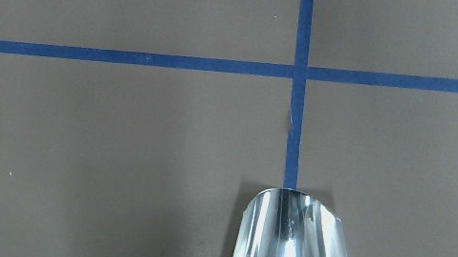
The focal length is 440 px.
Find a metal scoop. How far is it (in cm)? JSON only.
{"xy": [290, 253], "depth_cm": 32.0}
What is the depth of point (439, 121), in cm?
33.2
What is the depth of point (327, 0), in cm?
34.0
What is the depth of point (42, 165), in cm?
35.5
